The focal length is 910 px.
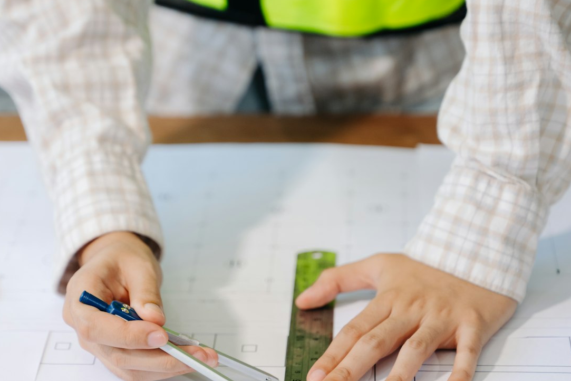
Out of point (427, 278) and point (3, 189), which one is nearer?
point (427, 278)

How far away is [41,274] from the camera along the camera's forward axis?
35.3 inches

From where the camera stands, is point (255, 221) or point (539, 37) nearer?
point (539, 37)

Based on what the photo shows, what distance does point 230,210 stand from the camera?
39.5 inches

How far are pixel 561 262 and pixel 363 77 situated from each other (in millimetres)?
422

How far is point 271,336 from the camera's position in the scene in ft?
2.64

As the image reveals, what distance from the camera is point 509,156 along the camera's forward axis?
0.82 metres

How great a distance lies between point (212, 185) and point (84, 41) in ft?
0.71

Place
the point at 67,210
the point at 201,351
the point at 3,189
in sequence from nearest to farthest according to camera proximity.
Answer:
the point at 201,351 < the point at 67,210 < the point at 3,189

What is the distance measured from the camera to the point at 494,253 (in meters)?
0.82

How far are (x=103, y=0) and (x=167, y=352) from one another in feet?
1.38

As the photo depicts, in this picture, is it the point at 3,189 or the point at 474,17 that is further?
the point at 3,189

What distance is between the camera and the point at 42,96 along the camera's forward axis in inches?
37.0

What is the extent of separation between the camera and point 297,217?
986 mm

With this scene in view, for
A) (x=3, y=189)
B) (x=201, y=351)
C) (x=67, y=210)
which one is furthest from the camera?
(x=3, y=189)

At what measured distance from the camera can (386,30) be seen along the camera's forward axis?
3.59ft

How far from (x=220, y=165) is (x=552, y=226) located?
0.39 metres

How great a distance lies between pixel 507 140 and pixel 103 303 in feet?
1.26

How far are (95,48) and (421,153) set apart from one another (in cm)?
40

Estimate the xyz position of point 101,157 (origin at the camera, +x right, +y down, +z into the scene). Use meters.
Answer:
(-0.18, -0.03, 0.91)

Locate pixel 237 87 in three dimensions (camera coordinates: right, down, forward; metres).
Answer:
(-0.07, -0.14, 1.24)

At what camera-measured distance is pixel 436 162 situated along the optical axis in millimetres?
1070

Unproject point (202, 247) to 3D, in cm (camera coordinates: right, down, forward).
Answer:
(-9, 6, 94)
